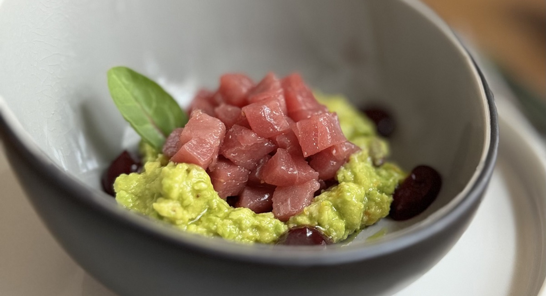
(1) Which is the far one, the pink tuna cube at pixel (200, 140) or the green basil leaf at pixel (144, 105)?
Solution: The green basil leaf.
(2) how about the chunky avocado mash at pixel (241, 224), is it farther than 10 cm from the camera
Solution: Yep.
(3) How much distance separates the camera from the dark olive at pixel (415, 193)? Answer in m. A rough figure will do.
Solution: Around 0.21 m.
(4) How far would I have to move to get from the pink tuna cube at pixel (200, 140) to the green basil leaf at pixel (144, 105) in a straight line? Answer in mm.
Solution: Around 38 mm.
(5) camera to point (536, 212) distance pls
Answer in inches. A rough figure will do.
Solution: Around 9 in.
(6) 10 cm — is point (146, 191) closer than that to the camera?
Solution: Nope.
